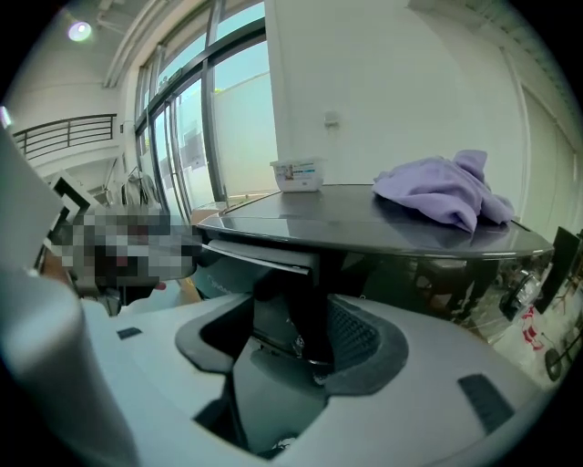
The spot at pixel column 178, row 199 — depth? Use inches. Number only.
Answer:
70.0
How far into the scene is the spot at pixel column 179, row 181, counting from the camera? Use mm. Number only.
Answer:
1649
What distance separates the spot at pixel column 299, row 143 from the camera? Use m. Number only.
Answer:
0.804
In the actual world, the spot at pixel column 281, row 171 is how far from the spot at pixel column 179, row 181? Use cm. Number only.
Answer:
211.1
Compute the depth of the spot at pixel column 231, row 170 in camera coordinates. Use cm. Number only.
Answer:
133.3
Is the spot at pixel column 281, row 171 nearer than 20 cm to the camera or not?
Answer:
no
